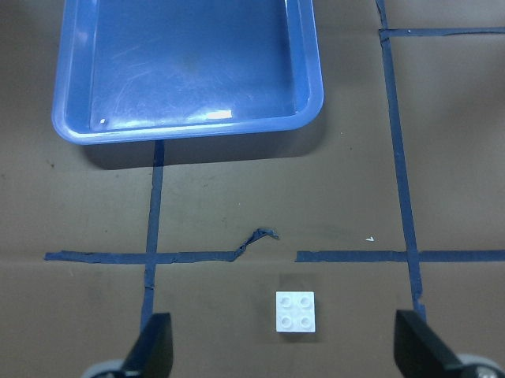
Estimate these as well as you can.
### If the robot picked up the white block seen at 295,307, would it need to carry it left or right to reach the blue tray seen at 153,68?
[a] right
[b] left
[b] left

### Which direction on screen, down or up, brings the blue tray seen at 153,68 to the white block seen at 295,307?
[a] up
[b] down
[b] down

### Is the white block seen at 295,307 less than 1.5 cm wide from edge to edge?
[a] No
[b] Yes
[a] No

